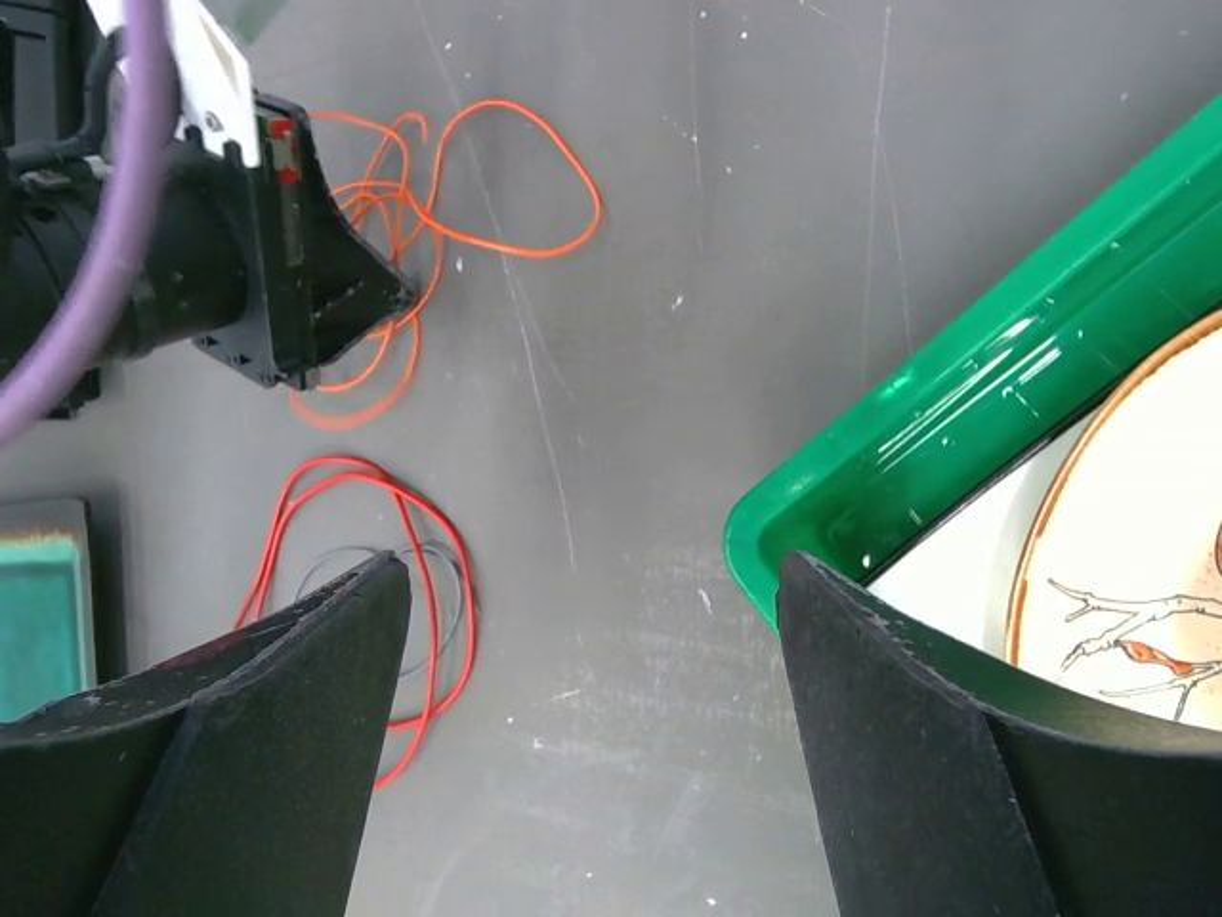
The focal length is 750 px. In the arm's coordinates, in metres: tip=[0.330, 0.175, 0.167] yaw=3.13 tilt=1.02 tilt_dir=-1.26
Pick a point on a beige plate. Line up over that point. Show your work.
Beige plate: at (1114, 619)
Where the gripper would land: (731, 549)
Gap right in the picture: about 0.103 m
Gap up in the picture: about -0.019 m
Picture right, in the arm's axes = (cos(yaw), sin(yaw)) = (cos(3.13), sin(3.13)) = (-1.000, 0.012)
Picture up, in the arm's axes = (-sin(yaw), cos(yaw)) = (-0.012, -1.000)
Move = gap right * picture right + gap up * picture up = 0.103 * (-1.000, 0.012) + (-0.019) * (-0.012, -1.000) = (-0.103, 0.020) m
Target = tip + move = (0.330, 0.175) + (-0.103, 0.020) = (0.227, 0.195) m
Distance to move = sqrt((-0.103)^2 + 0.020^2) = 0.105 m
Lined up before moving (within 0.02 m)? 0.105 >= 0.02, so no
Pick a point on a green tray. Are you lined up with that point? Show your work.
Green tray: at (1131, 272)
Where the gripper would land: (731, 549)
Gap right in the picture: about 0.113 m
Gap up in the picture: about 0.086 m
Picture right, in the arm's axes = (cos(yaw), sin(yaw)) = (cos(3.13), sin(3.13)) = (-1.000, 0.012)
Picture up, in the arm's axes = (-sin(yaw), cos(yaw)) = (-0.012, -1.000)
Move = gap right * picture right + gap up * picture up = 0.113 * (-1.000, 0.012) + 0.086 * (-0.012, -1.000) = (-0.114, -0.085) m
Target = tip + move = (0.330, 0.175) + (-0.114, -0.085) = (0.216, 0.090) m
Distance to move = sqrt((-0.114)^2 + (-0.085)^2) = 0.142 m
Lined up (within 0.02 m)? 0.142 >= 0.02, so no
